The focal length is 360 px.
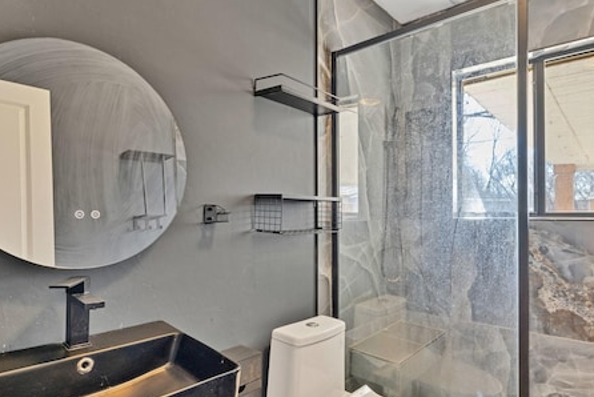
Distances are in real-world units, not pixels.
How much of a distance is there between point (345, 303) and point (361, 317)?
13 centimetres

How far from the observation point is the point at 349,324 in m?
2.07

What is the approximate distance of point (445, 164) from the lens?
1.85 m

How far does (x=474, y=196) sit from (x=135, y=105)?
4.90ft

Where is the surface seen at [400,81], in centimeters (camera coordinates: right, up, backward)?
(58, 64, -209)

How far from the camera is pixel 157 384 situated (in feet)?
3.65

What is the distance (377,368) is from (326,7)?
2.07 m

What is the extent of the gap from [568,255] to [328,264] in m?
1.44

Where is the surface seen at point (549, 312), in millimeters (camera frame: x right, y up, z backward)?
(1551, -703, -2160)

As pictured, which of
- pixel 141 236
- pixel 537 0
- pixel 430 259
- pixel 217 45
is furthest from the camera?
pixel 537 0

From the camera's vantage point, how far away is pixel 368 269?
2.15 meters

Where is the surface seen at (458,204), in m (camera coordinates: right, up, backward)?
(0.80, -0.04, -1.78)

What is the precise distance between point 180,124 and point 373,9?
1.77 meters

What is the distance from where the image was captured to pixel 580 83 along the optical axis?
2255 millimetres

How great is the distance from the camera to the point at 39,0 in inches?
45.0

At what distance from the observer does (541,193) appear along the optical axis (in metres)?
2.29

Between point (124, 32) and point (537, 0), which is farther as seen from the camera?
point (537, 0)

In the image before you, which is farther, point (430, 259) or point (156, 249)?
point (430, 259)

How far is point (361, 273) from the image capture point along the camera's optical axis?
2145 mm

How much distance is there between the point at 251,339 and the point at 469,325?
1.05m

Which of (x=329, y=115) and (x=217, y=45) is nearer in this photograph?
(x=217, y=45)

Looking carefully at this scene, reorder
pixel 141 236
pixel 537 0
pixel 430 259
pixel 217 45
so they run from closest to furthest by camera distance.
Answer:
pixel 141 236, pixel 217 45, pixel 430 259, pixel 537 0

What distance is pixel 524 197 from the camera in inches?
58.7
